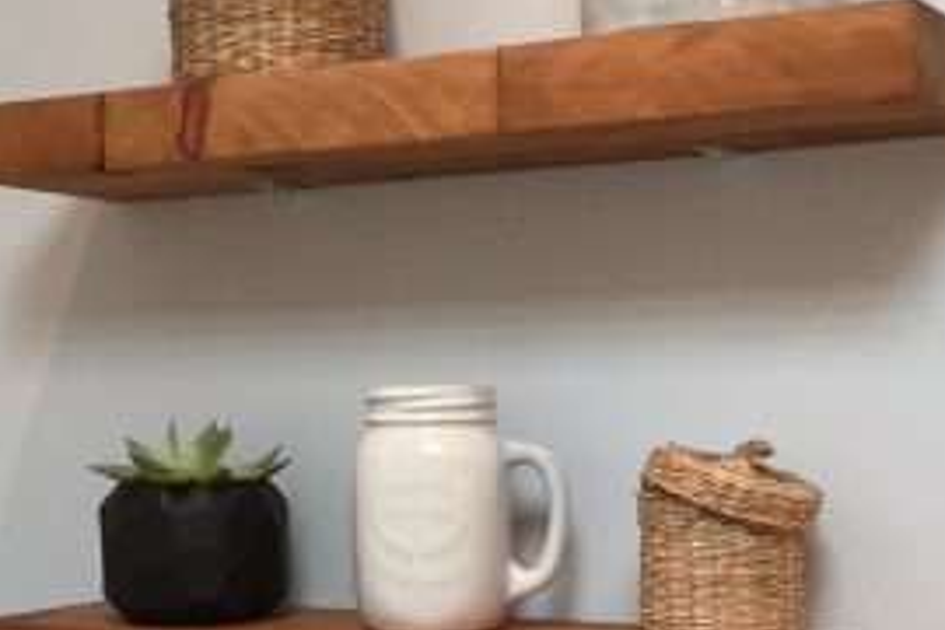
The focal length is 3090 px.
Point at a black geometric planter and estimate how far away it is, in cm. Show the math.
Position in the image: (194, 551)
Opposite edges: (103, 554), (285, 547)
Apparent size = √((285 - 103)² + (554 - 547)²) = 182 px
Physical size ≈ 10.1 cm
Depth = focal length · physical size / apparent size = 3090 · 10.1 / 182 = 171.5 cm
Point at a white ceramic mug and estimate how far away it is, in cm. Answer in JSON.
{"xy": [442, 512], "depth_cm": 164.5}
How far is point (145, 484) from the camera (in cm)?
173.5
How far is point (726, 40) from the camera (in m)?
1.54
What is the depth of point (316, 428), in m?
1.82
